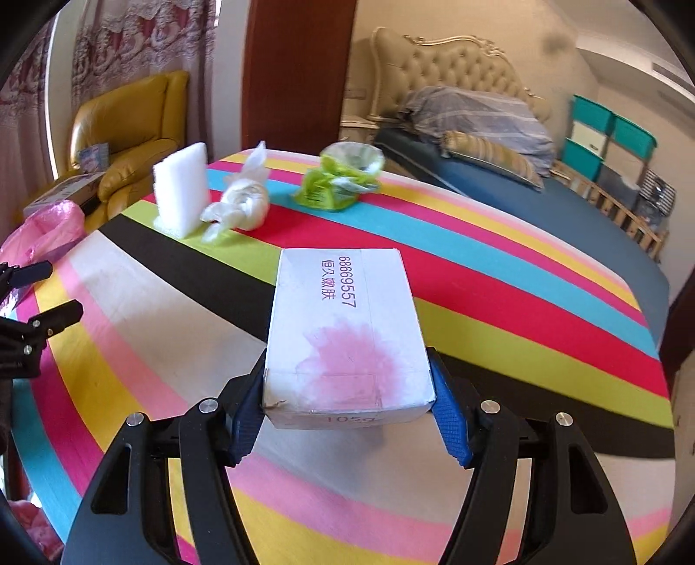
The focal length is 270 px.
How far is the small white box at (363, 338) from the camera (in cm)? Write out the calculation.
Actual span ≈ 6.2 cm
Opposite edges: (268, 338), (422, 339)
Span in pixels = √((422 − 268)² + (339 − 338)²) = 154 px
Distance from the camera = focal length × actual span / span in pixels = 270 × 6.2 / 154 = 10.9 cm
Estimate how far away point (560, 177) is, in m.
2.20
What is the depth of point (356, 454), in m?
0.11
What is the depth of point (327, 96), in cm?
56.2
